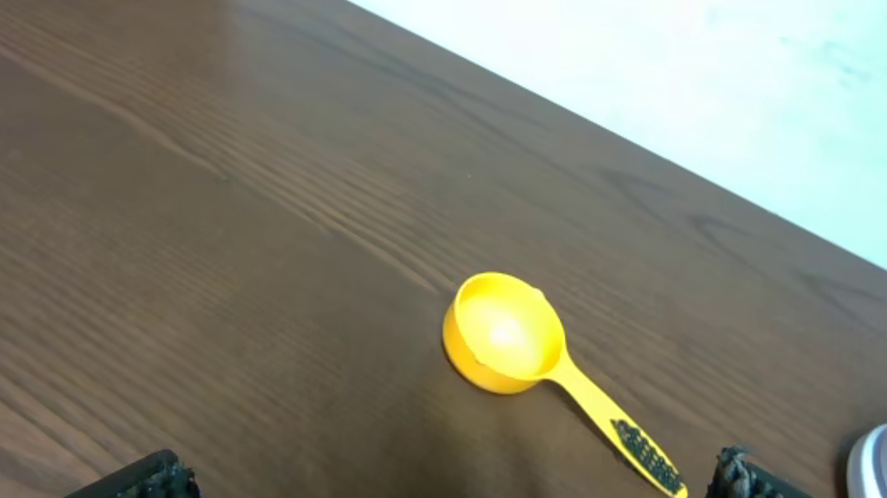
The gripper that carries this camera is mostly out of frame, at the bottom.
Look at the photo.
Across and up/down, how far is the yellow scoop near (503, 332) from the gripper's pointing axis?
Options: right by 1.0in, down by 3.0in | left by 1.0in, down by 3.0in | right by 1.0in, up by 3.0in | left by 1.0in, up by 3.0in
right by 1.0in, down by 3.0in
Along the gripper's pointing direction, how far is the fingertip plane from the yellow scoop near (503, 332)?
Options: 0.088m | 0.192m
0.192m
